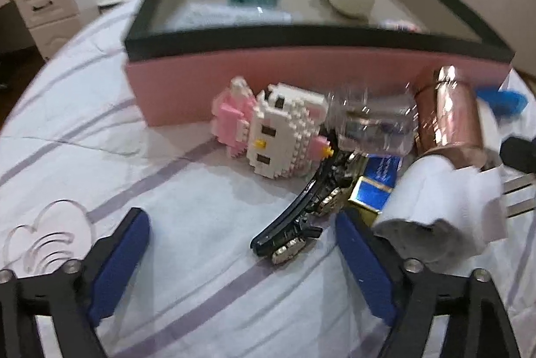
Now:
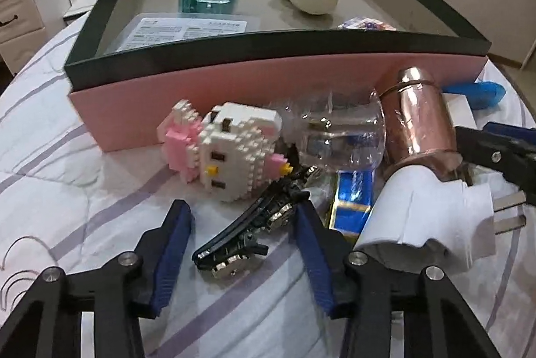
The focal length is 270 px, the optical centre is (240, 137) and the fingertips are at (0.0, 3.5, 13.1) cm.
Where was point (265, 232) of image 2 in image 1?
[314, 216]
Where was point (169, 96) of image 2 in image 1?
[220, 75]
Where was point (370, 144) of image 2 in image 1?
[401, 133]
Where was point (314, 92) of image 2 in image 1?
[352, 83]
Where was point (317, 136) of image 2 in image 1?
[353, 123]
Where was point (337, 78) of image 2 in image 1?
[373, 72]
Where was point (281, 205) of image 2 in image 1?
[329, 190]
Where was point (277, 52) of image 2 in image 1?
[324, 43]
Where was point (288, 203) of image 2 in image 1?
[334, 189]
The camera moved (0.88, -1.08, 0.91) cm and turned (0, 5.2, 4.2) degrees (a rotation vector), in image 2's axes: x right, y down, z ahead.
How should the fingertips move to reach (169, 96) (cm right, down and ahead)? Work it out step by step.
Match in image 1: (220, 75)
Lens distortion: small
With the camera's turn undone = (220, 75) rotated by (0, -5.2, -4.2) degrees = (191, 77)
Parallax in x = 191 - 169 = 22 px
Pixels from centre = 191 - 240 = -49 px
Depth = (focal length · move right - pixels from centre · move ahead) / parallax = (270 · 0.88 - (-49) · 0.91) / 22 = (237.6 - (-44.59)) / 22 = 282.19 / 22 = 12.8 cm
Right of the camera ≈ -3.5 cm
Down from the camera ≈ -2.1 cm
From the fingertips = (right, down, depth) - fingertips = (-3.5, -2.1, 12.8) - (0.0, 3.5, 13.1) = (-3.5, -5.6, -0.3) cm
Would the fingertips close on that exact spot? no
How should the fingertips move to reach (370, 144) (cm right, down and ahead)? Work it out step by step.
Match in image 1: (401, 133)
Lens distortion: too large to triangulate
Depth by eye ≈ 11.3 cm
Right of the camera ≈ 6.0 cm
Down from the camera ≈ 0.3 cm
From the fingertips = (right, down, depth) - fingertips = (6.0, 0.3, 11.3) - (0.0, 3.5, 13.1) = (6.0, -3.2, -1.8) cm
Would the fingertips close on that exact spot? no
